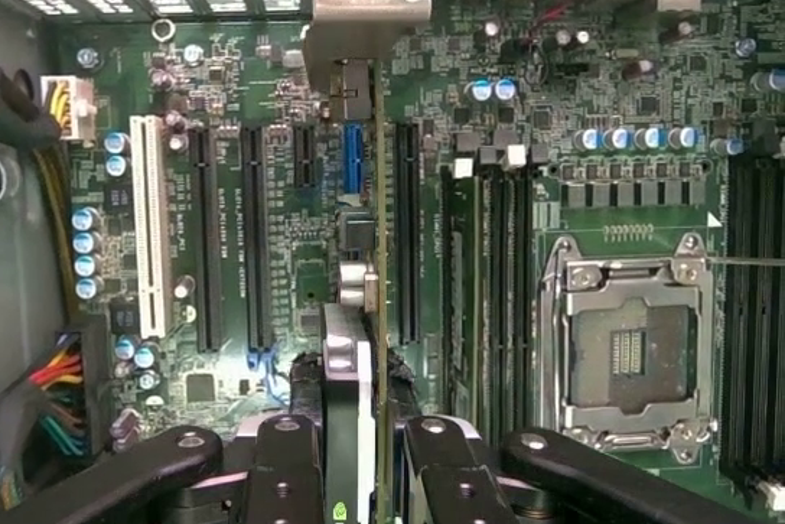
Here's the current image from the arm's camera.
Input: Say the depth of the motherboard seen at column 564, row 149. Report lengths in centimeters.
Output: 23.5 cm
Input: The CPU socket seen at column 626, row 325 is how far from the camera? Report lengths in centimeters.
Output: 24.0 cm
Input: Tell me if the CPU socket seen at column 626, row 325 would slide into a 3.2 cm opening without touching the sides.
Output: no
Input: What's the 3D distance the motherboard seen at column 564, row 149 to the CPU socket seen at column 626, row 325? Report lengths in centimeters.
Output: 8.0 cm
